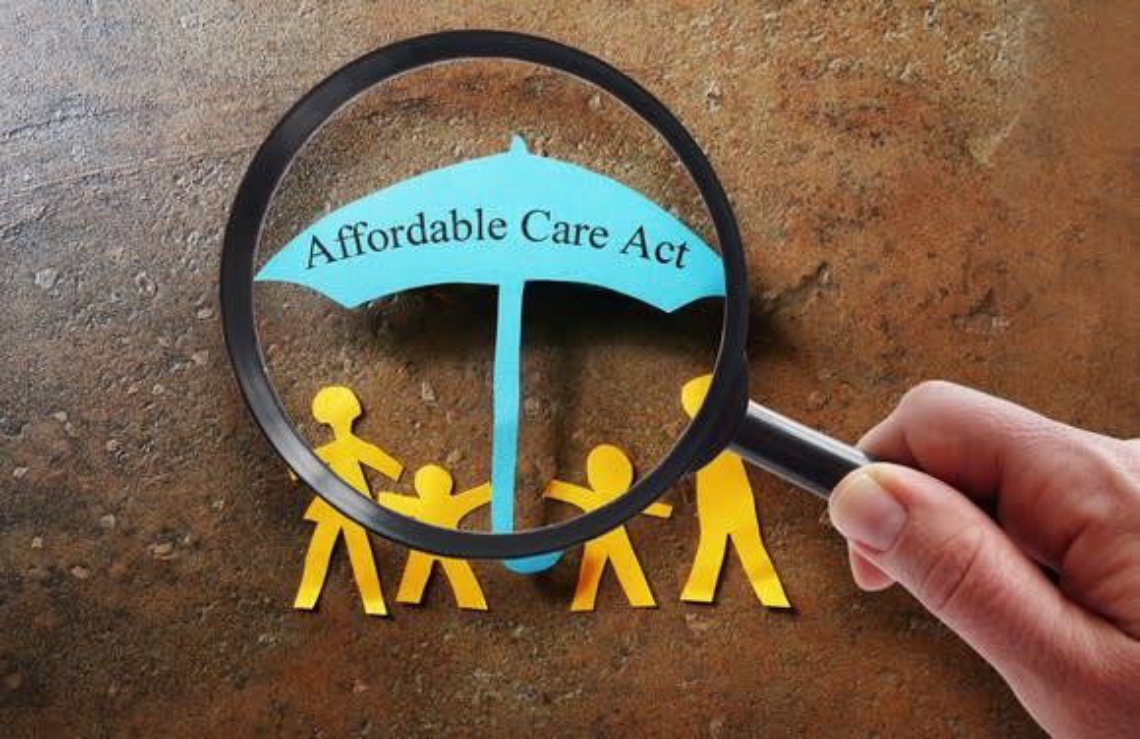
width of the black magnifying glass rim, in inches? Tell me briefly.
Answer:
About 4.0in, judging by the image.
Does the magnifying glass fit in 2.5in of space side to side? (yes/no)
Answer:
No.
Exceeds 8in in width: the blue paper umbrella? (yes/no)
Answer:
No.
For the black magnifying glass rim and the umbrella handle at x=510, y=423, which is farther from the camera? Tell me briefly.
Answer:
I'd go with the umbrella handle.
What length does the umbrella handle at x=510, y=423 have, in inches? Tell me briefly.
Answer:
Maybe 2.6in.
